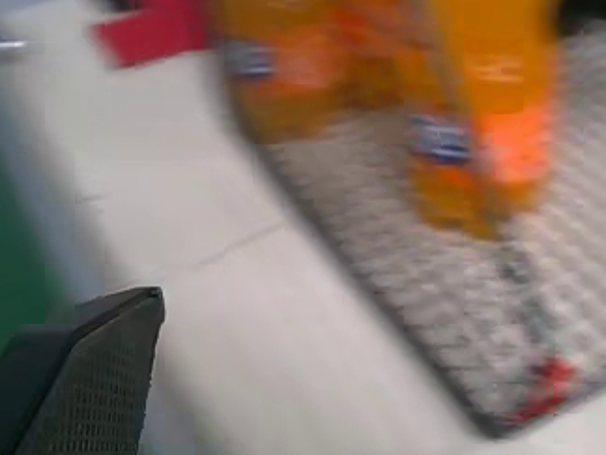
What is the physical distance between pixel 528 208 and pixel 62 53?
0.373 meters

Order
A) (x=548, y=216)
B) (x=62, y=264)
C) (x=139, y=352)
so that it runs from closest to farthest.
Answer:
(x=139, y=352) → (x=62, y=264) → (x=548, y=216)

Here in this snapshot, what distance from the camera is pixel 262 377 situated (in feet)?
0.916

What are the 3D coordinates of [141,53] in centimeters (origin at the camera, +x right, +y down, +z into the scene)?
(-11.2, -12.1, 51.8)

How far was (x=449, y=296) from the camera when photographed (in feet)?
0.967

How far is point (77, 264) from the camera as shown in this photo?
9.28 inches

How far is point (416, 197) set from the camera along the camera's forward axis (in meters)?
0.324

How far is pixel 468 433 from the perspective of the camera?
0.798 feet

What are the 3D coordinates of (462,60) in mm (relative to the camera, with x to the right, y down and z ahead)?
(59, -61, 267)

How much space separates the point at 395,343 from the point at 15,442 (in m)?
0.225

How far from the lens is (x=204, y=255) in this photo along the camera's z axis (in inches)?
13.40

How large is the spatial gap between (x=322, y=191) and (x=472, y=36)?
0.122 metres

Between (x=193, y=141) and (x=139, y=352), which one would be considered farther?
(x=193, y=141)

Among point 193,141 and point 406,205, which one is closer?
point 406,205

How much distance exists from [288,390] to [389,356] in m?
0.040

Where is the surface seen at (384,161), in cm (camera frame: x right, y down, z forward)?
(4.2, -3.3, 37.2)

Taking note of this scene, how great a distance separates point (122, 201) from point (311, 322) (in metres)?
0.140

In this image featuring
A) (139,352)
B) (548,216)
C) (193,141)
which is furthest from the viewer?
(193,141)

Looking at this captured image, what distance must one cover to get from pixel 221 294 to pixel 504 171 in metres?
0.130

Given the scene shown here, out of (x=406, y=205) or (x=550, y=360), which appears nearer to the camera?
(x=550, y=360)

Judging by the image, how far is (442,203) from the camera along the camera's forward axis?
0.312 m

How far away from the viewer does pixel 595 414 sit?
0.240 m

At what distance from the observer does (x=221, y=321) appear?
12.06 inches
